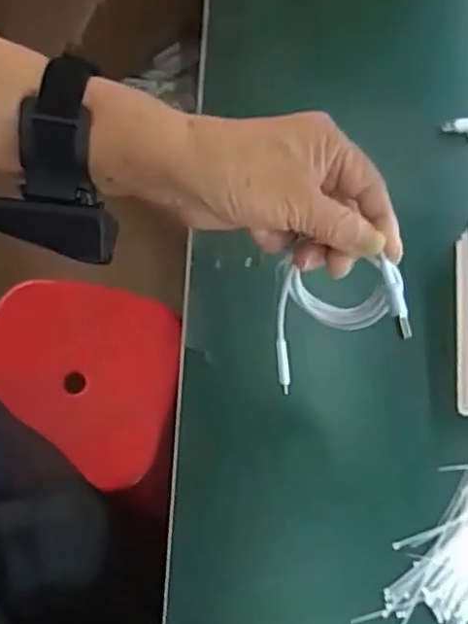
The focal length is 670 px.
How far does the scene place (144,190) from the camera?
1.298 ft

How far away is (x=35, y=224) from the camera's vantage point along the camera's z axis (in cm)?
39.6

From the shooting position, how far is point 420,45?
114.3 cm

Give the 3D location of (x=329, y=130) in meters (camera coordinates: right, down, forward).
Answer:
(0.055, -0.099, 0.395)

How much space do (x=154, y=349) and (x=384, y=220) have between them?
59.8cm

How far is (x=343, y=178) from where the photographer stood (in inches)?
15.99

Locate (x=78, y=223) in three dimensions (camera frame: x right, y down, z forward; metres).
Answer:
(-0.087, -0.047, 0.390)

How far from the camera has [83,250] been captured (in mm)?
398

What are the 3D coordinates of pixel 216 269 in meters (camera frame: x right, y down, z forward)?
(-0.017, -0.037, 0.667)

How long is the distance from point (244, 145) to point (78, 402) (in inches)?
25.42

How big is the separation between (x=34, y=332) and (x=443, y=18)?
2.588 ft

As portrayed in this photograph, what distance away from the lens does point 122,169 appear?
0.381 metres

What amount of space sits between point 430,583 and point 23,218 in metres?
0.431

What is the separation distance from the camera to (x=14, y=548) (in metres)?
0.501

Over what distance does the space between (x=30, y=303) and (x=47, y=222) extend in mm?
633

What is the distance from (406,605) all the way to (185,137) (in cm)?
41.8

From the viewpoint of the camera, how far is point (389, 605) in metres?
0.542

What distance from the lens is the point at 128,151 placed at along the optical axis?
370 mm
